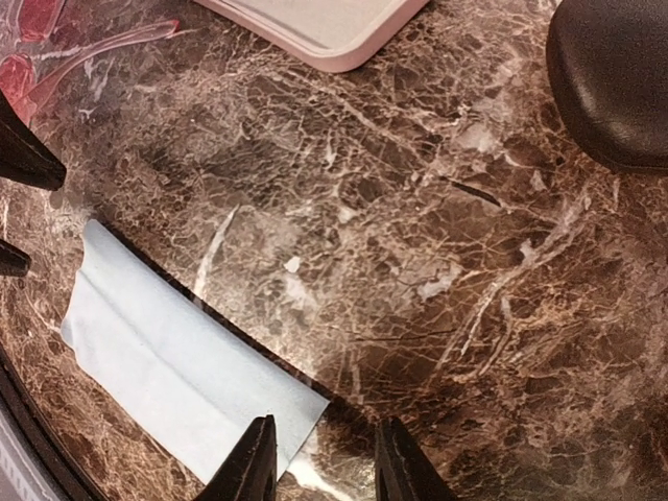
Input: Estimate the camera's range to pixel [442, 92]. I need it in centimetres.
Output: 11.1
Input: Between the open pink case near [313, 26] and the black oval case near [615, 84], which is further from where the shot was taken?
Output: open pink case
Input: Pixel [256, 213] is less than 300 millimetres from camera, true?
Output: Yes.
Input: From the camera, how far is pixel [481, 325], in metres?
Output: 0.104
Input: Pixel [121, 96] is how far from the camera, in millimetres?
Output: 154
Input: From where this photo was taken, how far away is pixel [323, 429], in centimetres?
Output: 11.5
